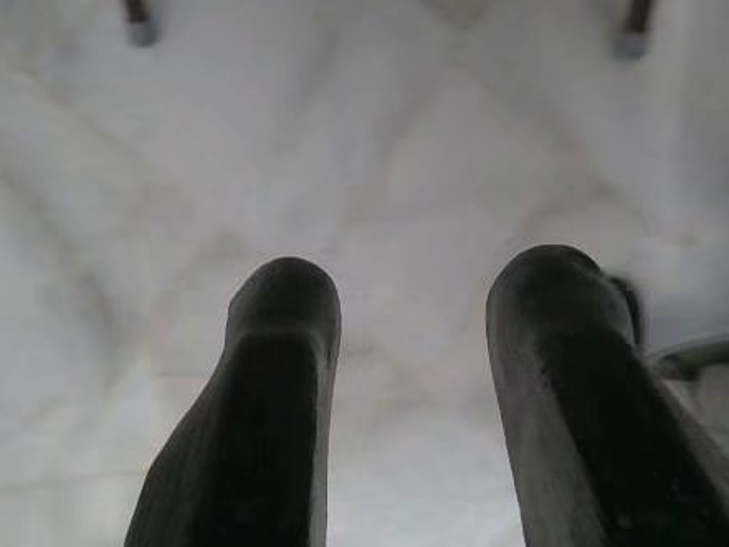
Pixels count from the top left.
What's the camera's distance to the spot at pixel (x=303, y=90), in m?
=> 0.617 m
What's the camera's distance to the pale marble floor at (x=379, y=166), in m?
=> 0.612 m
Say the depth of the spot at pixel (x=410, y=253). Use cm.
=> 61.4 cm
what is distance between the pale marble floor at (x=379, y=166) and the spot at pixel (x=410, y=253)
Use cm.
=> 8.6 cm
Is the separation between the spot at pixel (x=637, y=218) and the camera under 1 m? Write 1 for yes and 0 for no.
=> 1
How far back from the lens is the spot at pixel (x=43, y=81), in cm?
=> 65.2 cm
